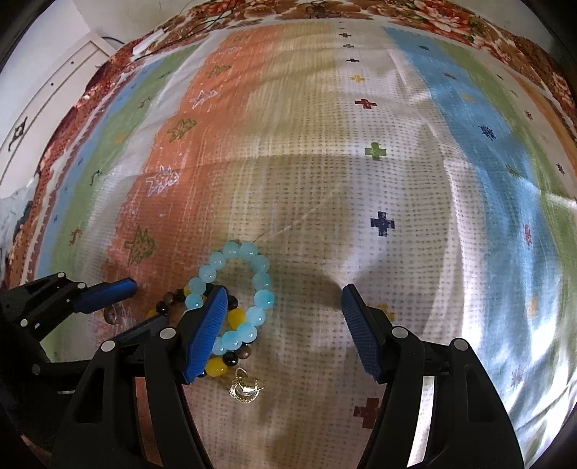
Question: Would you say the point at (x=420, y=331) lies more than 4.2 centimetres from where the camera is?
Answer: yes

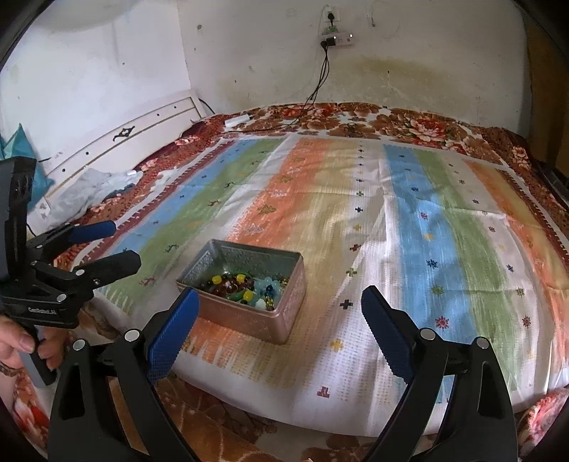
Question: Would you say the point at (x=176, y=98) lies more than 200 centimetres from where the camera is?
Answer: no

